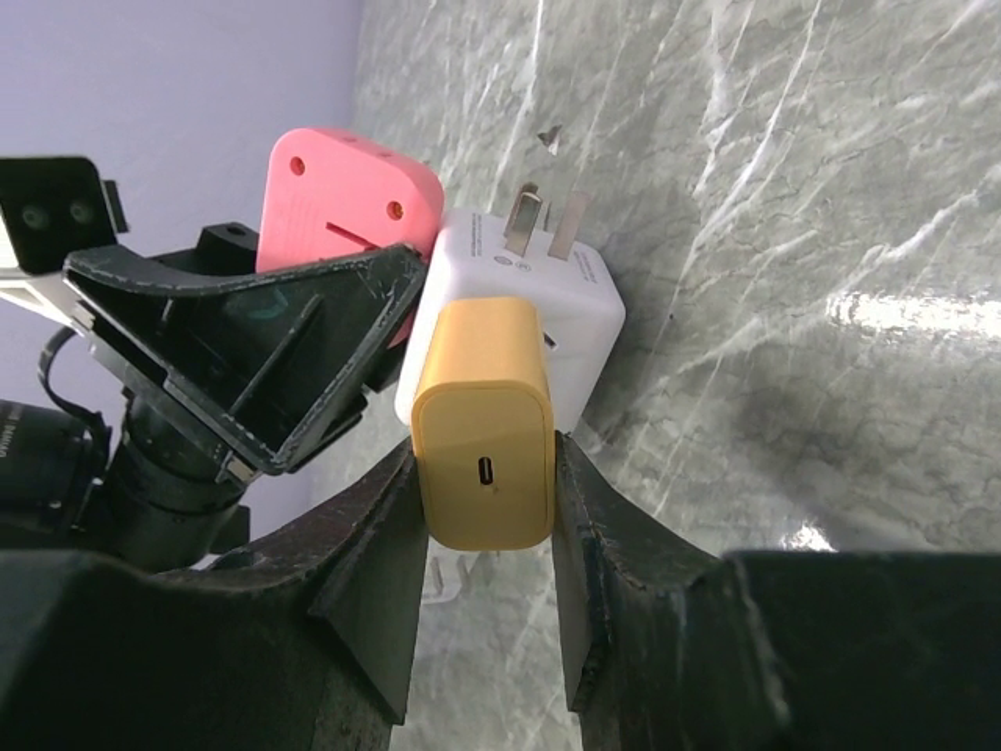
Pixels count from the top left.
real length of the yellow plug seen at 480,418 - 2.3 inches
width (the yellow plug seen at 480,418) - 1.1 inches
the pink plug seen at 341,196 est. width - 1.4 inches
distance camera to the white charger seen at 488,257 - 6.8 inches
